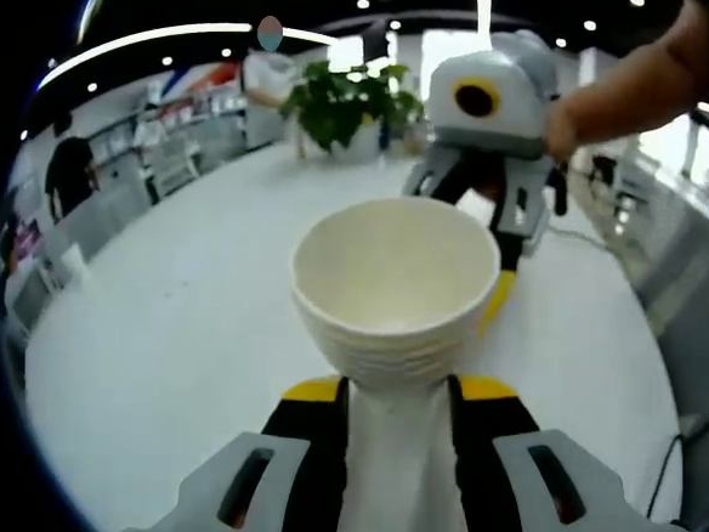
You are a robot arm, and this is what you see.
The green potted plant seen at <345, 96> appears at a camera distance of 507 mm.
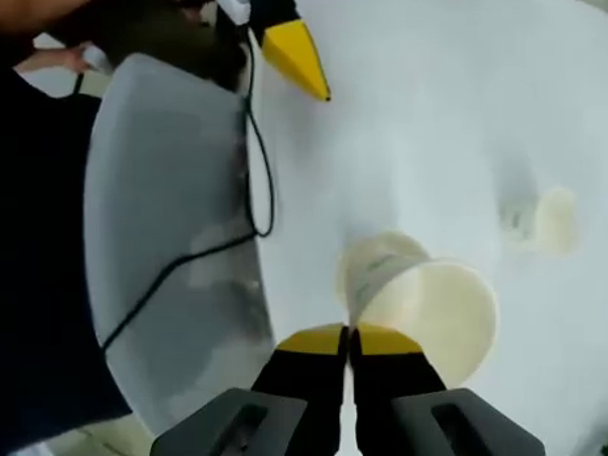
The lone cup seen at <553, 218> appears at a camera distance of 188 mm.
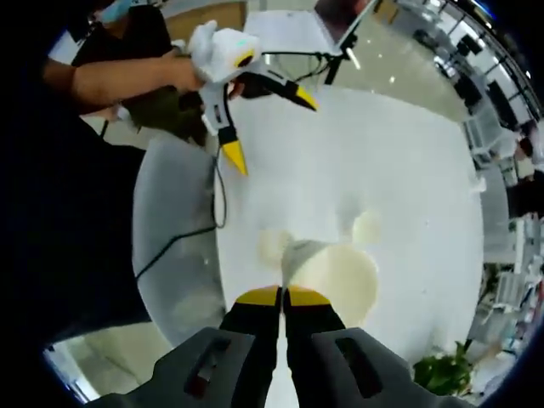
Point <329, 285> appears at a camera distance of 102 mm.
